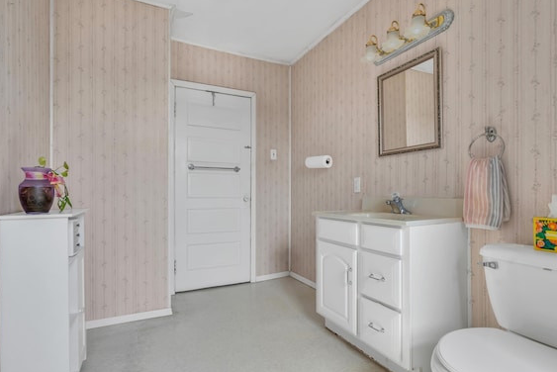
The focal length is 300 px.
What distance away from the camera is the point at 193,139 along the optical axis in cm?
307

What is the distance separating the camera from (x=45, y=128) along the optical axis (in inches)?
80.9

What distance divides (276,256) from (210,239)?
0.81 metres

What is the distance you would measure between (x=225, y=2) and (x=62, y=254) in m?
2.19

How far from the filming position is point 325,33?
2919 mm

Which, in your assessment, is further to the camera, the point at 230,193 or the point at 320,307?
the point at 230,193

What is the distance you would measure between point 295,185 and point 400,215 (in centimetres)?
166

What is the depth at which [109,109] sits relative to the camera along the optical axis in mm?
2344

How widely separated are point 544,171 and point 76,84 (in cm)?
292

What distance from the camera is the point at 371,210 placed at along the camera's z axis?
2299 mm

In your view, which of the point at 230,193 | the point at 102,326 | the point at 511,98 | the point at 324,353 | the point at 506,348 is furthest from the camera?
the point at 230,193

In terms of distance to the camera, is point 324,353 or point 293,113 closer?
point 324,353

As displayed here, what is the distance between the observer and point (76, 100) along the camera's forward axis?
2252mm

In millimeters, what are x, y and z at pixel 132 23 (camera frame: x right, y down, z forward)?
(-1165, -1292, 2428)

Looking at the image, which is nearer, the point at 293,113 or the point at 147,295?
the point at 147,295

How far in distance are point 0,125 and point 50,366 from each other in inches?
43.3

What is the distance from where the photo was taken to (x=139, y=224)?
242 centimetres

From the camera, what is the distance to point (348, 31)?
2.63m

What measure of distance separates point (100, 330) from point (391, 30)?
116 inches

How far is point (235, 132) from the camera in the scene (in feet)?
10.7

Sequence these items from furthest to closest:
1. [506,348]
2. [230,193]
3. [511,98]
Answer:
[230,193]
[511,98]
[506,348]

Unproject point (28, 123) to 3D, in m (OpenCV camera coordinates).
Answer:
(-1.42, -0.36, 1.73)

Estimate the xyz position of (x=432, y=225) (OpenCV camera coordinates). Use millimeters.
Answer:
(799, 203, 1558)
